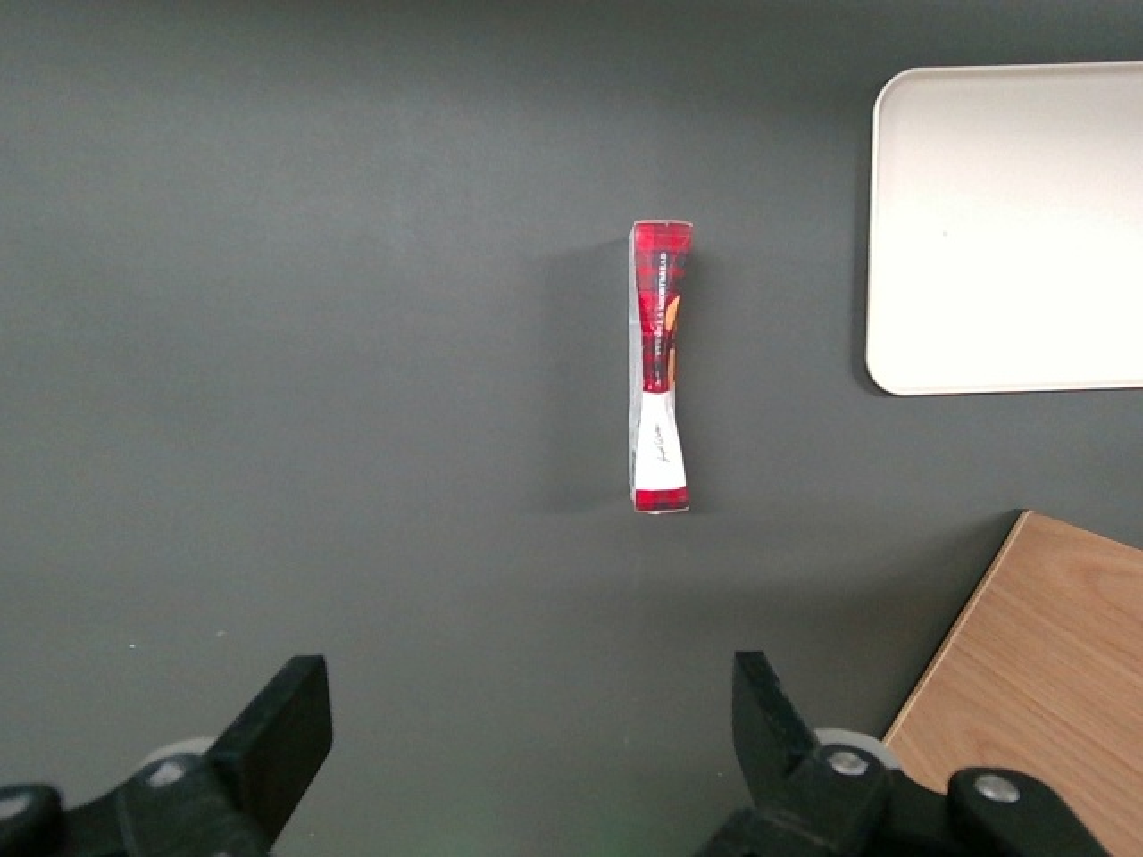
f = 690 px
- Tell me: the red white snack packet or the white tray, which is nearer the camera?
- The red white snack packet.
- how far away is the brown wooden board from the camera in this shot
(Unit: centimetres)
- Approximately 52.5 cm.
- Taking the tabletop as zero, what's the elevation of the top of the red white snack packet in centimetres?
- Approximately 11.2 cm.
